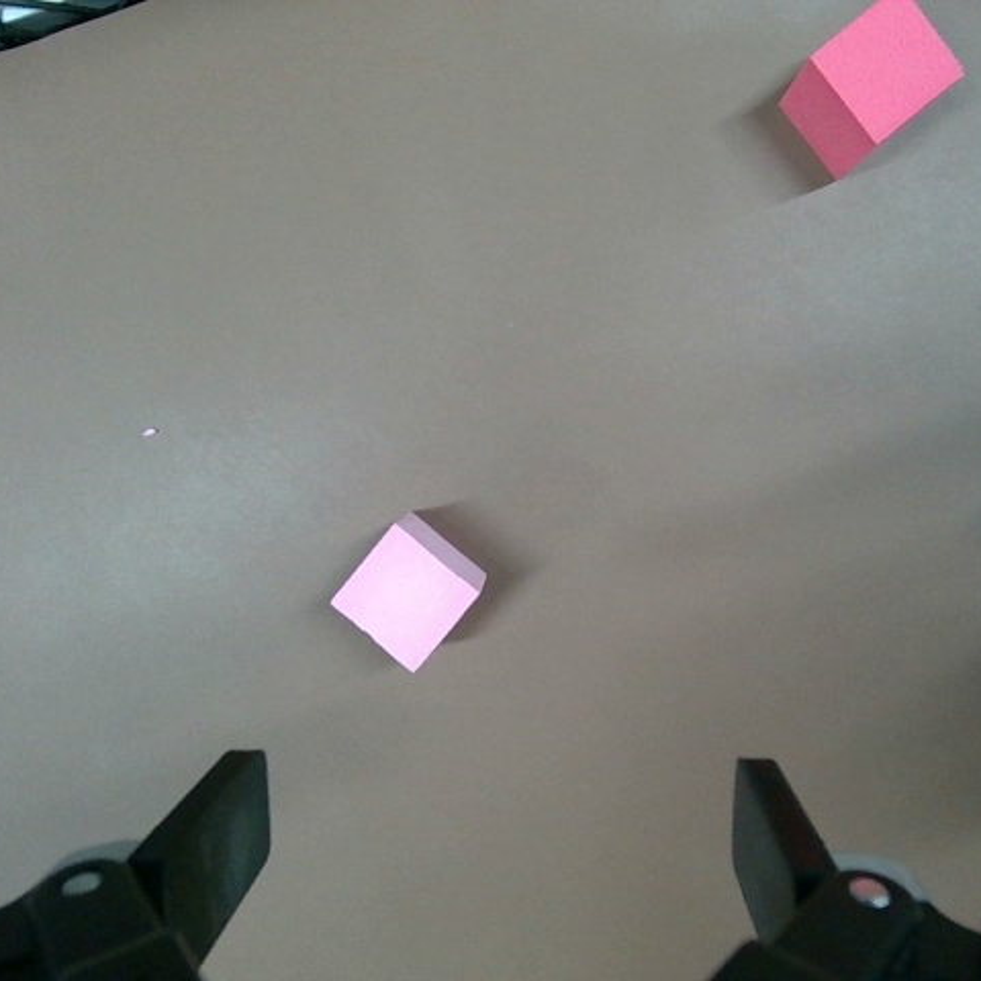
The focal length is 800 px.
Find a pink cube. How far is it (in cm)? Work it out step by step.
Location: (875, 76)
Endpoints: (831, 38), (902, 123)
Apparent span = sqrt((902 - 831)**2 + (123 - 38)**2) = 111 px
Physical span ~ 5.9 cm
Distance = focal length * physical span / apparent span = 800 * 5.9 / 111 = 42.5 cm
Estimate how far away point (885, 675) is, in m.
0.51
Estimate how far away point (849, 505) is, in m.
0.50
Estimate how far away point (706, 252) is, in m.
0.49
